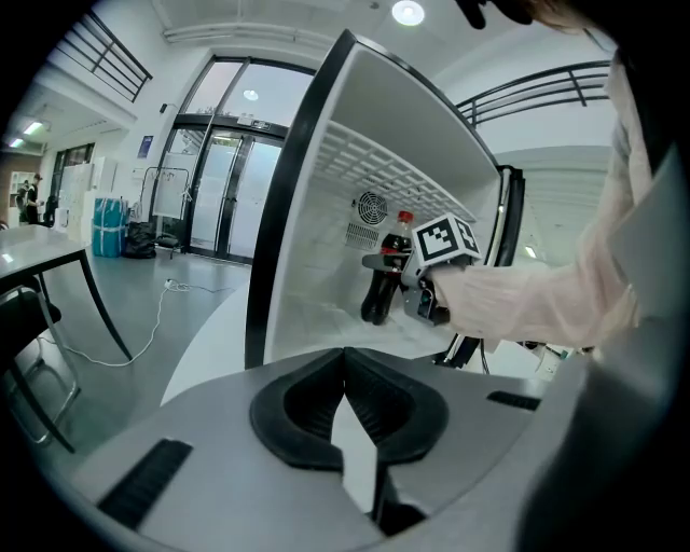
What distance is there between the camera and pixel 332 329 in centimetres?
28.6

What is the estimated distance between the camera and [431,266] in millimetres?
223

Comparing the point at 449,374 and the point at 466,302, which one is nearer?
the point at 449,374

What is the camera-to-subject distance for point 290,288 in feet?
1.172

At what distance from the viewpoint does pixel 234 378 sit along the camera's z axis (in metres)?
0.061

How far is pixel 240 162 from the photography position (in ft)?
7.504

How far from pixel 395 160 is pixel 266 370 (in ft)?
0.886

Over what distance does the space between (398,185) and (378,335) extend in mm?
295

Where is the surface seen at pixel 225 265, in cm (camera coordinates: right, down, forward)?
(-212.8, -11.8, 255.7)

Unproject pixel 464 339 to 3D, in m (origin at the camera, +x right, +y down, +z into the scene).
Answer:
(0.274, 0.153, 0.307)

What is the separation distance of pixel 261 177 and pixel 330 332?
3186mm

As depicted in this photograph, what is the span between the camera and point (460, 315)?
0.196 m

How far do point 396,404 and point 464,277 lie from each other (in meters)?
0.202

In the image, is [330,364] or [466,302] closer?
[330,364]

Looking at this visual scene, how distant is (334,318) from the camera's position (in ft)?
1.090

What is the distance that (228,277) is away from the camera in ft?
7.264

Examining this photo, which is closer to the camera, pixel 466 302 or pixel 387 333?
pixel 466 302

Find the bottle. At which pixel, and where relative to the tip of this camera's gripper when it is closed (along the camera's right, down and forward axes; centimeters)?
[386, 284], offset (7.8, -3.0, 21.3)
